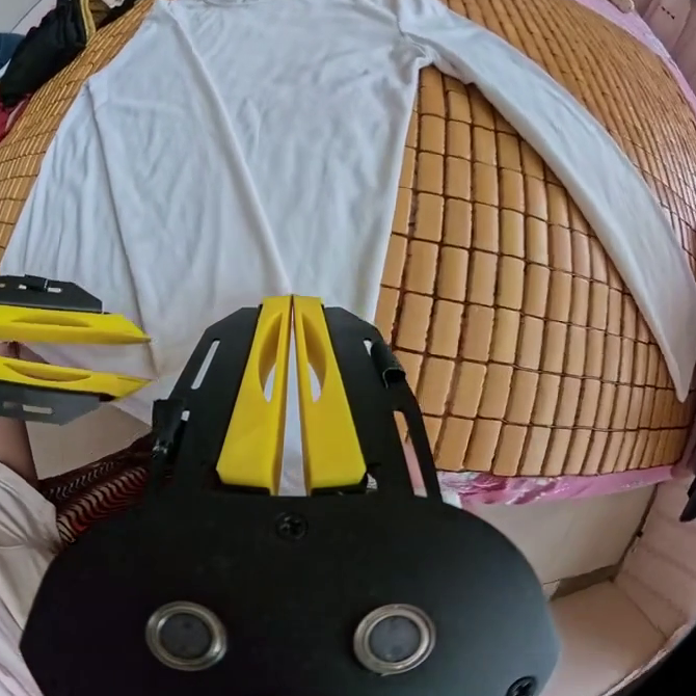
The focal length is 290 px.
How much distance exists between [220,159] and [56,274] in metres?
0.225

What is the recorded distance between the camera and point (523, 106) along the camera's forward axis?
0.200m

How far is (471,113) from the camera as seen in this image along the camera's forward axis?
8.16 inches

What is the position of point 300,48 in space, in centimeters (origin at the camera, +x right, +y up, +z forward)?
(-3.6, 32.4, 20.5)

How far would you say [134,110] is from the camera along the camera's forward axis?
20.0cm

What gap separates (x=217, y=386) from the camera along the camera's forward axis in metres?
0.075

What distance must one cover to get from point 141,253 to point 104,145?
0.173 metres

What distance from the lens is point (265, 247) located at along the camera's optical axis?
204 millimetres

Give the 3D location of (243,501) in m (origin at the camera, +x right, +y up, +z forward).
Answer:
(-0.019, -0.031, 0.051)

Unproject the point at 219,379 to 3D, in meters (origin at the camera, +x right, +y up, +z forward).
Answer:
(-0.036, -0.010, 0.077)

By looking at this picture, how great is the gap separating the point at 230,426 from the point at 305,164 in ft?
0.710

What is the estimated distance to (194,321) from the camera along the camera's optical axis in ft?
0.674

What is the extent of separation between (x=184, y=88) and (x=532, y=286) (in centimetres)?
40.6

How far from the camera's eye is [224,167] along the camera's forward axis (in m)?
0.201

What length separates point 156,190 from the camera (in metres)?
0.200

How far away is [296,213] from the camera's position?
205 mm

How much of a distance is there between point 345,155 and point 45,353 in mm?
382

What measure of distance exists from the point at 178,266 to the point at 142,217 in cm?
6.8
